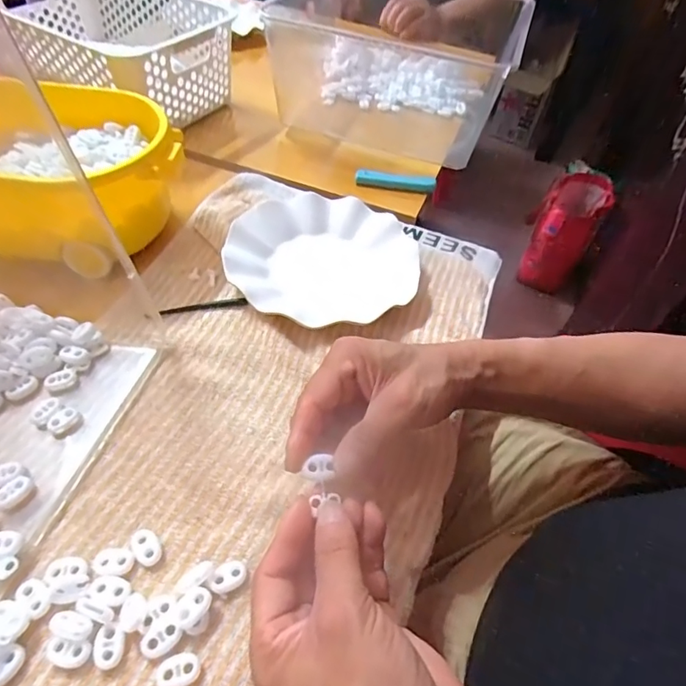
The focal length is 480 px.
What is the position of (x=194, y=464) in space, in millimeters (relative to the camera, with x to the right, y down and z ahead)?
(-104, 86, 340)

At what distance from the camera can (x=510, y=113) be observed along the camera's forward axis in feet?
5.656

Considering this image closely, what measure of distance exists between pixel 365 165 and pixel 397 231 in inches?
7.25

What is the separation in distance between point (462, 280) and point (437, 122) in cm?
34.2

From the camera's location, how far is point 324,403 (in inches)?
11.48

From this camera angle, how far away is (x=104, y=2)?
28.41 inches

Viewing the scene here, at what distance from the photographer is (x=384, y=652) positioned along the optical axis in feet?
0.662

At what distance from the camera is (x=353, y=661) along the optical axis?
7.89 inches

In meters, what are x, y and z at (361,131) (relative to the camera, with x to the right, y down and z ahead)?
(0.026, -0.293, 0.669)

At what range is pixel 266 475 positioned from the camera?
1.109ft

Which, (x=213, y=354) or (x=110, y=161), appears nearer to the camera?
(x=213, y=354)

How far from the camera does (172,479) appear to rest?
0.332 meters

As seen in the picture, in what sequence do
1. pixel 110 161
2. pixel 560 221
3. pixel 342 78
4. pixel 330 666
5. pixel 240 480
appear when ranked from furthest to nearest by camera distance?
pixel 560 221 > pixel 342 78 > pixel 110 161 > pixel 240 480 > pixel 330 666

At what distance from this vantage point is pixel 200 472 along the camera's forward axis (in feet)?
1.106

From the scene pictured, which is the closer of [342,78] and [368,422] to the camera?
[368,422]

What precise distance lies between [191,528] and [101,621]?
67 mm

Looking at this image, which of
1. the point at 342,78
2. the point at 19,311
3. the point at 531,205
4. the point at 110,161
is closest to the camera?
the point at 19,311

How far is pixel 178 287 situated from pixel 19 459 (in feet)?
0.622

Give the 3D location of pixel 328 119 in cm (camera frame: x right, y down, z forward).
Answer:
(-2.1, -31.2, 67.6)

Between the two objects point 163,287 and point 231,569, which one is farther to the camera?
point 163,287

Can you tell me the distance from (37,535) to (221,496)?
0.367 ft

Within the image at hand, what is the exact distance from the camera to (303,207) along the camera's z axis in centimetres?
52.2

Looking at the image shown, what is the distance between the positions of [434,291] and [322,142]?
0.987 feet
